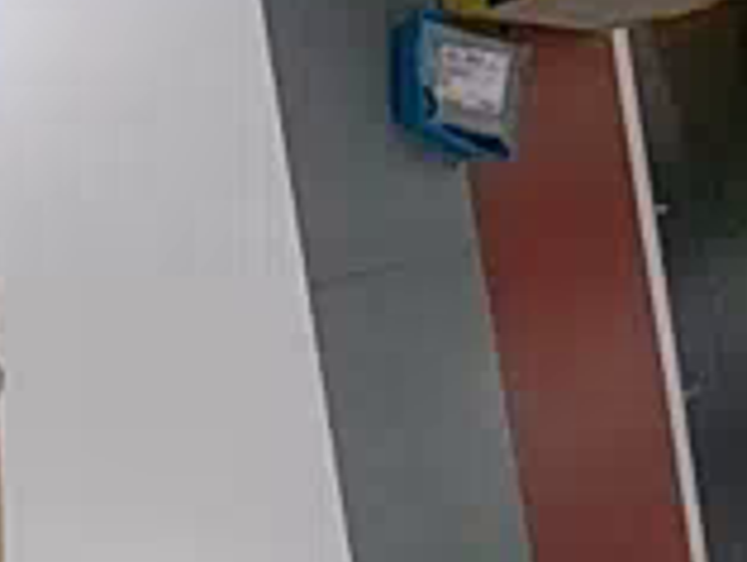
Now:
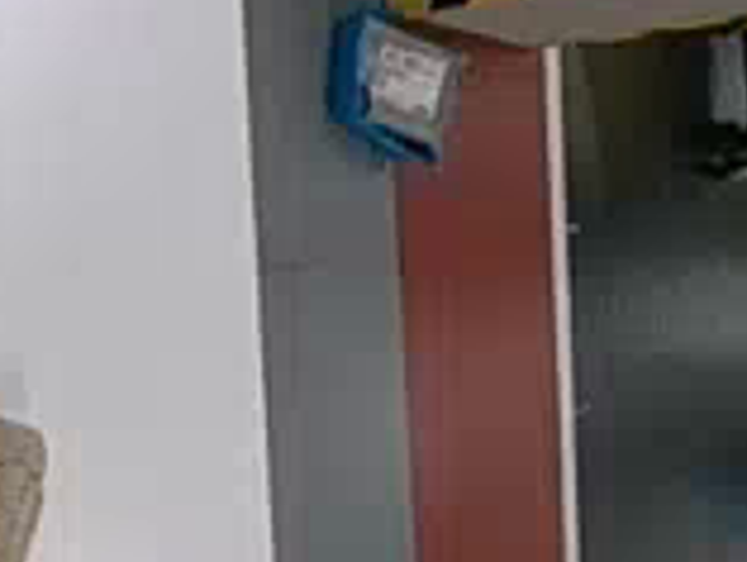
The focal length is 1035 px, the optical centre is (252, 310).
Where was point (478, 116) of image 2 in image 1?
[548, 106]
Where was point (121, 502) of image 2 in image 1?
[183, 471]
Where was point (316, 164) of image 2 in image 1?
[390, 170]
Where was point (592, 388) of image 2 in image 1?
[700, 370]
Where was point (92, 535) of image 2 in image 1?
[158, 502]
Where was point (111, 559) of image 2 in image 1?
[179, 525]
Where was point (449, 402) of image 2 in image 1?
[549, 396]
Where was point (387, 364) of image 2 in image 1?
[481, 363]
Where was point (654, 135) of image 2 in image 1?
[738, 106]
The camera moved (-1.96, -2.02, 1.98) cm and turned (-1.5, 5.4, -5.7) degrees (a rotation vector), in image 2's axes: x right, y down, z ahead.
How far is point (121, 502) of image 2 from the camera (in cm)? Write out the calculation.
Same point in image 1: (183, 471)
Lens distortion: small
Without the rotation = (183, 471) rotated by (1.5, -5.4, 5.7) degrees = (70, 432)
Disparity in y = 432 − 502 = -70 px
Pixels from centre = 432 − 310 = 122 px
Depth = (focal length × move down − pixels from centre × move ahead) / disparity = (1035 × (-2.02) − 122 × 1.98) / (-70) = (-2090.7 − 241.56) / (-70) = -2332.26 / (-70) = 33.3 cm
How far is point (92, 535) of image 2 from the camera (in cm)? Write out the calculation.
Same point in image 1: (158, 502)
Lens distortion: small
Without the rotation = (158, 502) rotated by (1.5, -5.4, 5.7) degrees = (42, 461)
Disparity in y = 461 − 535 = -74 px
Pixels from centre = 461 − 310 = 151 px
Depth = (focal length × move down − pixels from centre × move ahead) / disparity = (1035 × (-2.02) − 151 × 1.98) / (-74) = (-2090.7 − 298.98) / (-74) = -2389.68 / (-74) = 32.3 cm
